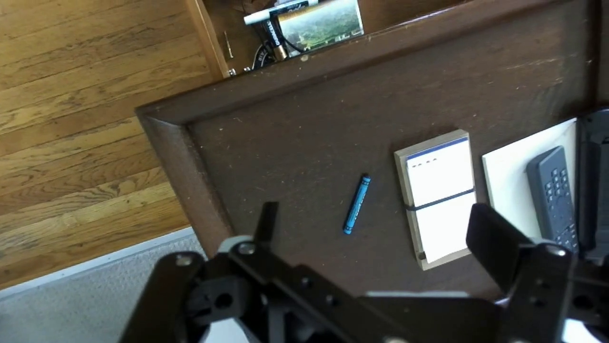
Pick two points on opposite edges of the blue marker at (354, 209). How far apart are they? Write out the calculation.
Physical size ≈ 7.9 cm
Edges: (345, 234), (367, 174)
Size in pixels = √((367 − 345)² + (234 − 174)²) = 64 px
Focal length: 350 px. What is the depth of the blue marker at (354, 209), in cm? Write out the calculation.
Distance = focal length × physical size ÷ size in pixels = 350 × 7.9 ÷ 64 = 43.2 cm
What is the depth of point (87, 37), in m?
0.894
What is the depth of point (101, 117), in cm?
97.2
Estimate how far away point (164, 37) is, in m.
0.914
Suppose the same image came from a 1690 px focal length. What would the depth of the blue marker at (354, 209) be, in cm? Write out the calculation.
Distance = focal length × physical size ÷ size in pixels = 1690 × 7.9 ÷ 64 = 208.6 cm
